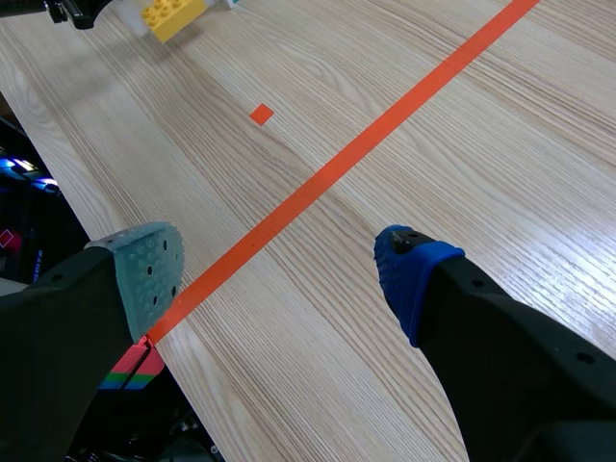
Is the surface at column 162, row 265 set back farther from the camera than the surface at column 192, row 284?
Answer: no
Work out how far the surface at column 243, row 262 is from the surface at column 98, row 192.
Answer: 0.187 metres
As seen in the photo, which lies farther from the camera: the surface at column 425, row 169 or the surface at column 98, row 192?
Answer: the surface at column 98, row 192
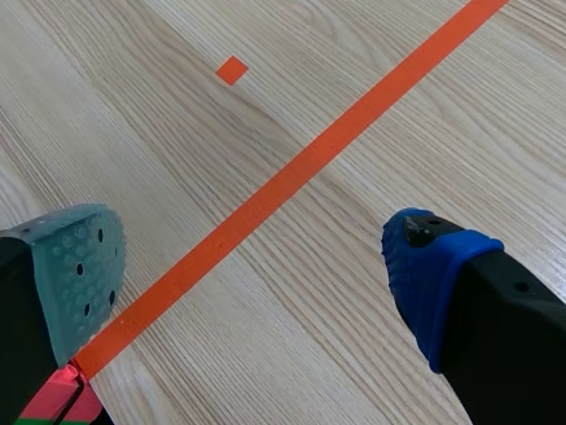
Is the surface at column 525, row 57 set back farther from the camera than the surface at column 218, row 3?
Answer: no
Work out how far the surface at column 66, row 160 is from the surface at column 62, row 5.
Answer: 0.167 metres
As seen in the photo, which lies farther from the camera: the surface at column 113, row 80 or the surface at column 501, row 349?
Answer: the surface at column 113, row 80
